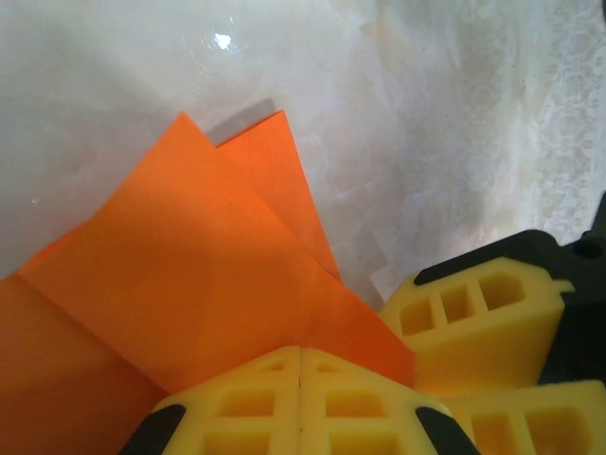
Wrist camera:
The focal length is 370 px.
Query: Distance and direction, both horizontal and vertical, from the gripper's aim to the orange sheet located at (184,274)? Report lengths in cm.
Result: left by 2.2 cm, up by 3.4 cm
Query: What's the camera depth reading for the orange sheet located at (184,274)? Report lengths in cm.
Result: 7.0 cm
